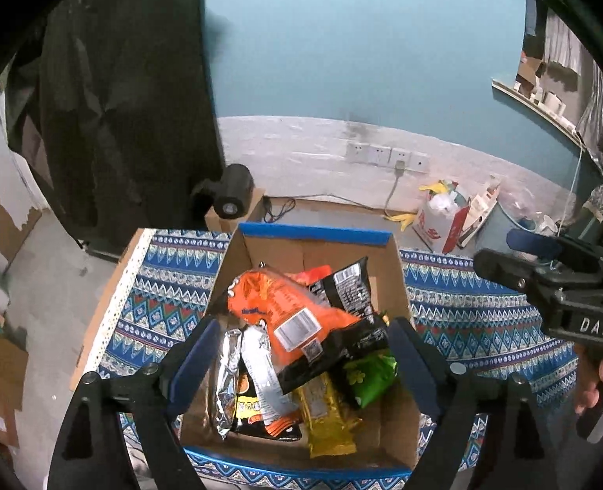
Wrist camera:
does the point at (171, 168) sit further than 1 m away from the lens
nope

does the point at (252, 217) sit further than 0.4 m away from the lens
yep

does the point at (172, 231) sit further than 0.2 m away from the lens
yep

does the point at (261, 158) sit further than 2 m away from the lens
nope

does the point at (400, 210) sit further than 2 m away from the lens
nope

Give me the direct distance from the point at (400, 210) to the point at (172, 231). [m] A rough figure will do.
0.94

